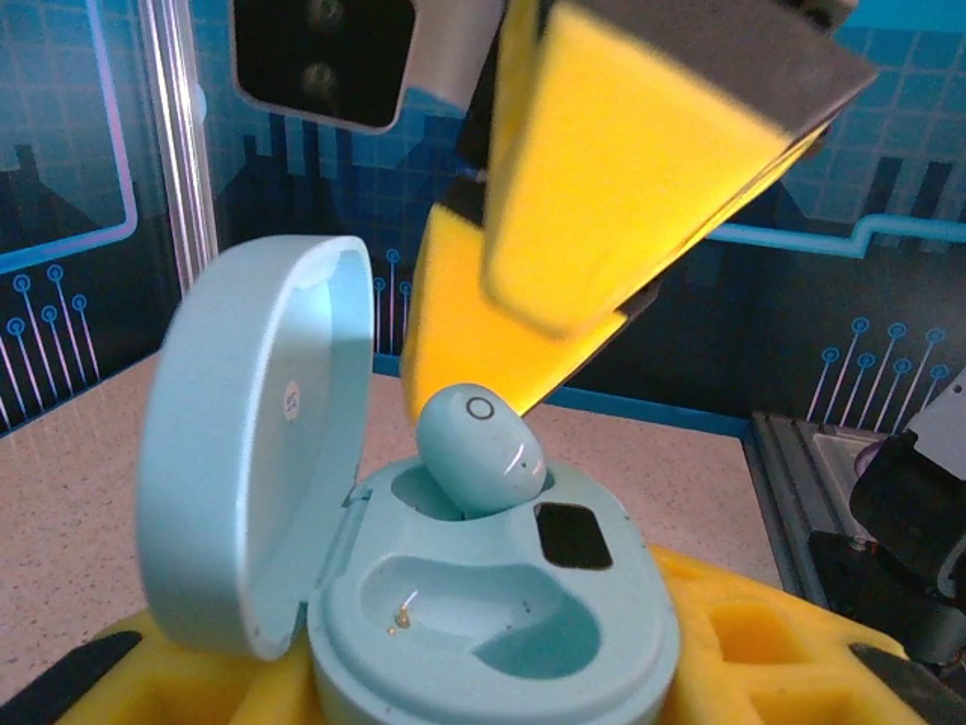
(1) To stop the light blue earbud @ x=480, y=452 from being pushed sideways into the hinged lid, which side of the light blue earbud @ x=480, y=452 should a stopper go on, right or left, as the camera sees it?
Solution: left
(2) Which half of the photo, left or right, would you crop off to get rid of the hinged lid?
Solution: left
(3) Would the hinged lid need a longer hook than the light blue earbud @ x=480, y=452 to pull it in to the camera?
Solution: no
(4) Suppose the light blue earbud @ x=480, y=452 and the hinged lid traded spots. Would the light blue earbud @ x=480, y=452 then be farther from the camera than the hinged lid?
Solution: no
